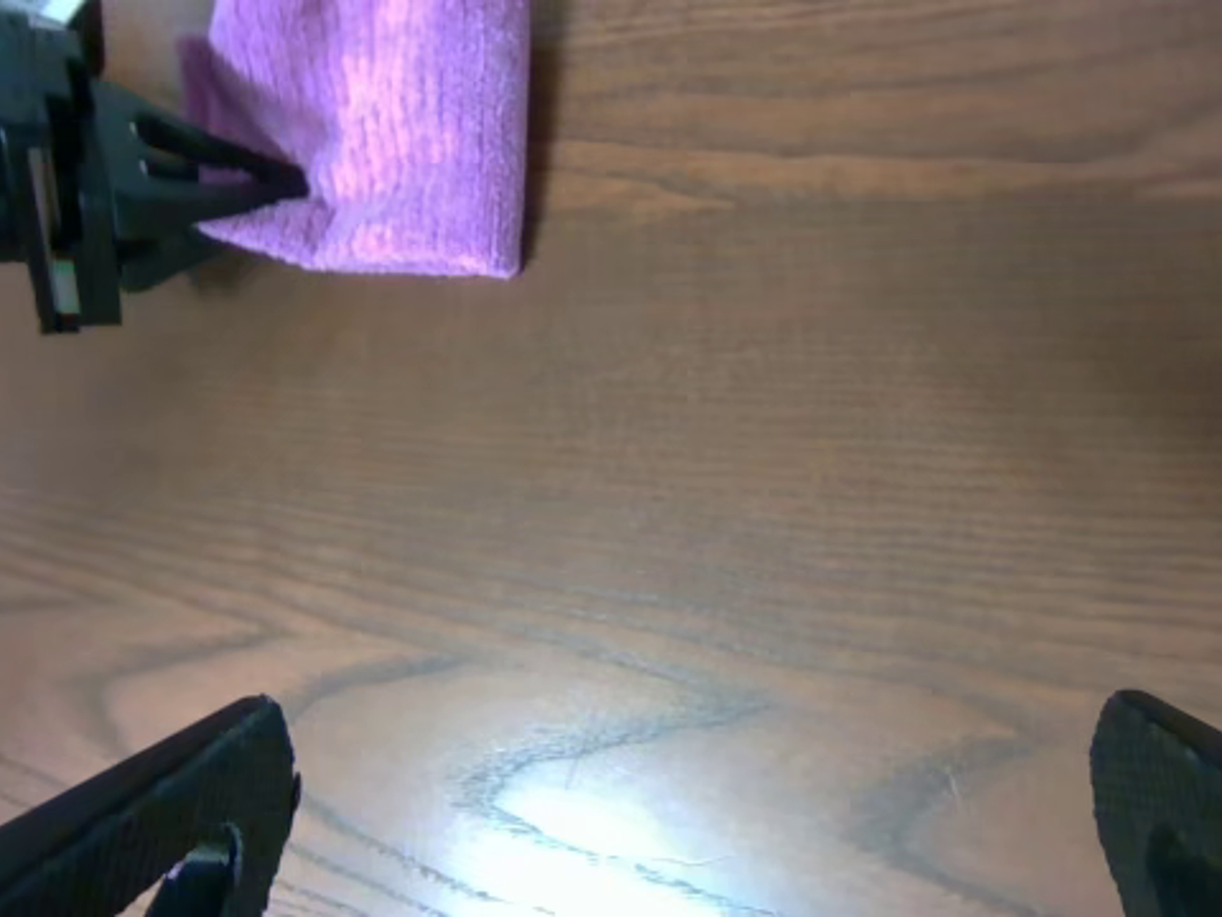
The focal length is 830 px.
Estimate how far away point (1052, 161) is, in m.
0.285
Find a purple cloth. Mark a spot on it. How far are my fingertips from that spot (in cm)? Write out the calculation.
Where the fingertips would meet: at (678, 758), depth ≈ 9.5 cm
Purple cloth: at (372, 87), depth ≈ 32.1 cm
Forward = object depth - fingertip depth = 32.1 - 9.5 = 22.6 cm
Right of the fingertips ≈ -12.0 cm
Down from the fingertips ≈ -17.8 cm
Distance = √(forward² + right² + down²) = √(22.6² + (-12.0)² + (-17.8)²) = 31.2 cm
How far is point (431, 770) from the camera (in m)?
0.302
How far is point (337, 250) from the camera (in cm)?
33.3
